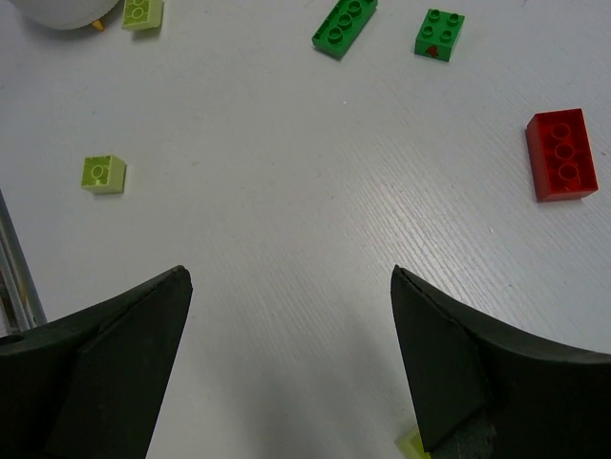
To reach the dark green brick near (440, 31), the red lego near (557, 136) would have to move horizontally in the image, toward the left.
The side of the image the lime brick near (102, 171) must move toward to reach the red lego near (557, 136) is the right.
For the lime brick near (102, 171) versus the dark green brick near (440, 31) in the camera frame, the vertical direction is down.
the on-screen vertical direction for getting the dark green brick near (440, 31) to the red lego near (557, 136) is down
